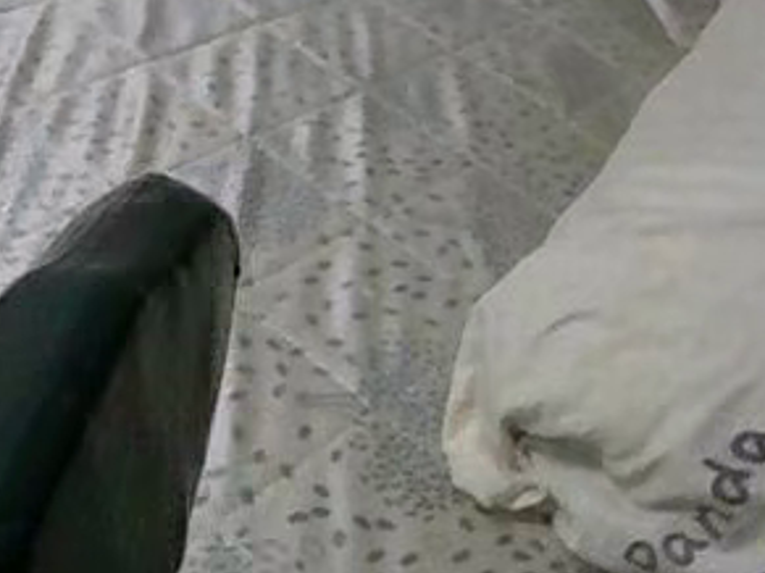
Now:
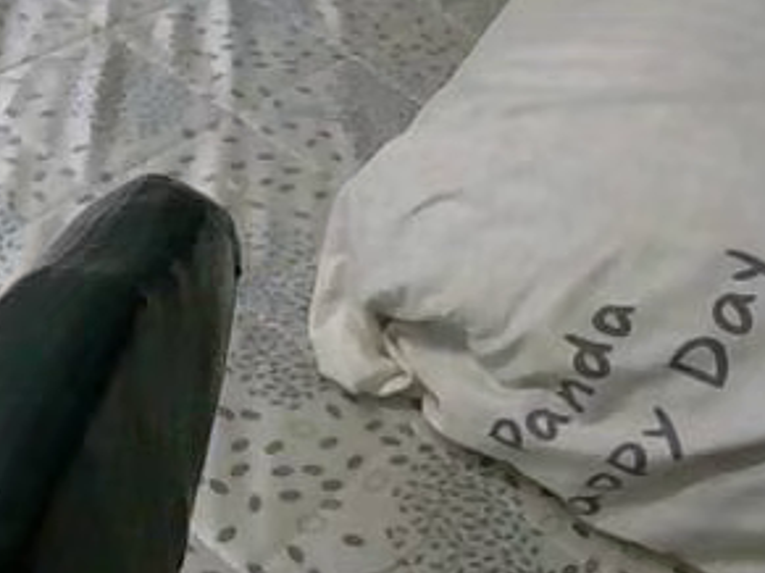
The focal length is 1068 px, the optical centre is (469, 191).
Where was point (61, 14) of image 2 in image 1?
[207, 122]
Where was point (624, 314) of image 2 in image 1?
[763, 440]
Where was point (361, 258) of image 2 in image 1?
[495, 372]
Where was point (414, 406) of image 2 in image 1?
[544, 521]
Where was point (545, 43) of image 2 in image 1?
[676, 160]
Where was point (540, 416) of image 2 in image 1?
[676, 540]
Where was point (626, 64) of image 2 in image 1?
[759, 184]
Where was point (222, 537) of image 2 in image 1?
out of view
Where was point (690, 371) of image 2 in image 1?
out of view
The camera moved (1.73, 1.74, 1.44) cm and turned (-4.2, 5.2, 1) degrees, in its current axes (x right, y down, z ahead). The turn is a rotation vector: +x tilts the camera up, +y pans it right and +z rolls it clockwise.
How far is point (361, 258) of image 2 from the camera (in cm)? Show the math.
Match in image 1: (495, 372)
Lens distortion: small
With the camera's turn undone = (495, 372) rotated by (4.2, -5.2, -1) degrees = (401, 293)
Parallax in x = 401 - 361 = 40 px
Pixels from centre = 401 - 469 = -68 px
Depth = (focal length · move right - pixels from centre · move ahead) / parallax = (1068 · 1.73 - (-68) · 1.44) / 40 = (1847.64 - (-97.92)) / 40 = 1945.56 / 40 = 48.6 cm
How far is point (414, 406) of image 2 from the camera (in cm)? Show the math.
Match in image 1: (544, 521)
Lens distortion: small
With the camera's turn undone = (544, 521) rotated by (4.2, -5.2, -1) degrees = (451, 436)
Parallax in x = 451 - 414 = 37 px
Pixels from centre = 451 - 469 = -18 px
Depth = (focal length · move right - pixels from centre · move ahead) / parallax = (1068 · 1.73 - (-18) · 1.44) / 37 = (1847.64 - (-25.92)) / 37 = 1873.56 / 37 = 50.6 cm
